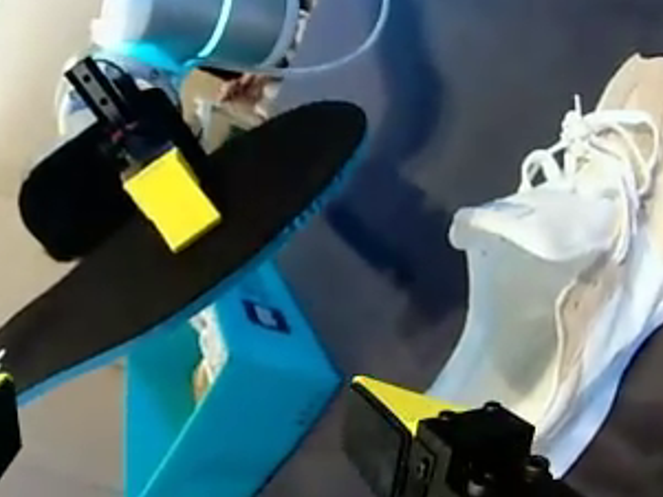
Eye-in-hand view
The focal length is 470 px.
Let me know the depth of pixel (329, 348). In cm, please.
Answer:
Approx. 54.2cm.
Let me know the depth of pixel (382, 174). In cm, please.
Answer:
Approx. 57.1cm.
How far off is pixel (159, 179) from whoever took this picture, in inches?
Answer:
Approx. 6.6in.
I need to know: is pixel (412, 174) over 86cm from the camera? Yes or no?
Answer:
No.
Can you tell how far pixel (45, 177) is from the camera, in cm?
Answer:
Approx. 21.8cm.
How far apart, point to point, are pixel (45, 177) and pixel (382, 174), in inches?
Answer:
Approx. 16.5in.
